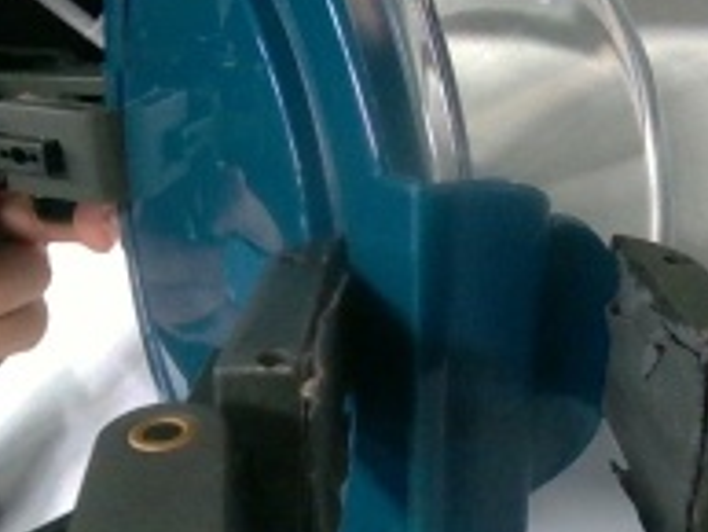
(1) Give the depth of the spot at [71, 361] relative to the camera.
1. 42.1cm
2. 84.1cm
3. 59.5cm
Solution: 1. 42.1cm
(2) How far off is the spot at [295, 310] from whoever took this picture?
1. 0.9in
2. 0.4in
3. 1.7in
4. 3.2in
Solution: 4. 3.2in
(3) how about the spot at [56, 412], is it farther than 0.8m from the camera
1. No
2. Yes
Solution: 1. No
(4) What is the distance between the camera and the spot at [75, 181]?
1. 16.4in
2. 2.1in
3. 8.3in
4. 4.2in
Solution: 3. 8.3in
